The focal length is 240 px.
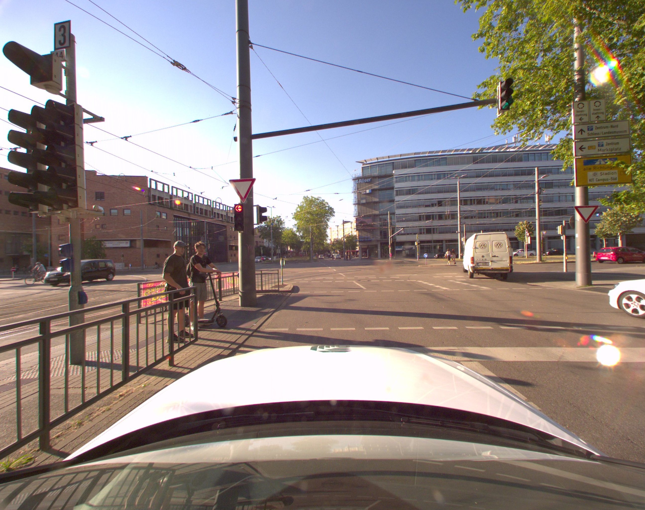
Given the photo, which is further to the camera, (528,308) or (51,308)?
(51,308)

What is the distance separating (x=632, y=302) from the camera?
18.8 ft

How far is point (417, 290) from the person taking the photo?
33.2 feet

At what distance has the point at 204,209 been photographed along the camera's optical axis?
241ft

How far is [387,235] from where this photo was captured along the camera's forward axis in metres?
62.2

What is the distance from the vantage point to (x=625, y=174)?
9.84m

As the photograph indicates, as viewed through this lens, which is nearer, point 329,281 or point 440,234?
point 329,281

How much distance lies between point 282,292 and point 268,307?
8.98ft

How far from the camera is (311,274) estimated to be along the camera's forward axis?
20.2 metres

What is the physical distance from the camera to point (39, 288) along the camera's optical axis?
16.4m

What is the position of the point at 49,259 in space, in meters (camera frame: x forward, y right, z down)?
(45.97, -52.86, 1.10)

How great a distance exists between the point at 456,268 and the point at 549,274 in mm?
7013

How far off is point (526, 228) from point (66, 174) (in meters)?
50.9

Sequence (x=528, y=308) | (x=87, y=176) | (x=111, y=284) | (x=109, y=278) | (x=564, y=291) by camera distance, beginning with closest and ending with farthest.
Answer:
(x=87, y=176)
(x=528, y=308)
(x=564, y=291)
(x=111, y=284)
(x=109, y=278)

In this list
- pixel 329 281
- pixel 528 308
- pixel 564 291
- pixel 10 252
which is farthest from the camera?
pixel 10 252

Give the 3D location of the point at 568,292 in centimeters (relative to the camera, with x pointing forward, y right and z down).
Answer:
(891, 892, 142)

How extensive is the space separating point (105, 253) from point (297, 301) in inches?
2517

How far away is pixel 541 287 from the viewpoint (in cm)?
1048

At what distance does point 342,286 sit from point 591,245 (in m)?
78.4

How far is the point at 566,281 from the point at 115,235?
231 ft

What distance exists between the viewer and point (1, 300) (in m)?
10.8

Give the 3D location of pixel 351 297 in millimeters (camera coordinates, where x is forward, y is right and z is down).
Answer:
(8560, 885, 1547)
